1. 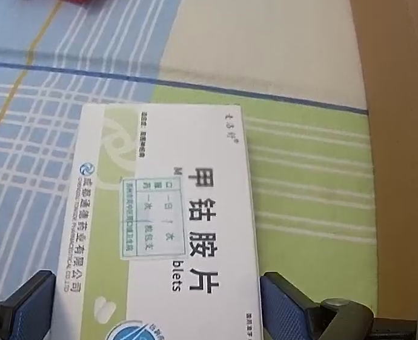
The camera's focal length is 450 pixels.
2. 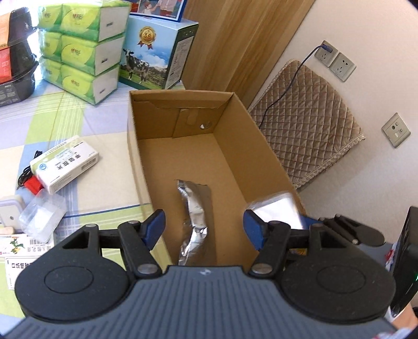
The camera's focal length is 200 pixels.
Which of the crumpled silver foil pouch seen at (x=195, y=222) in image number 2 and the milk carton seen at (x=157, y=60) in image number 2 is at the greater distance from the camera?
The milk carton
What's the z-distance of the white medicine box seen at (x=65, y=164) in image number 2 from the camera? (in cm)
27 centimetres
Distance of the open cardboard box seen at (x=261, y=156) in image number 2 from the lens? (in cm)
34 centimetres
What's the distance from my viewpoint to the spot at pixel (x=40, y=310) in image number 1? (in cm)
12 centimetres
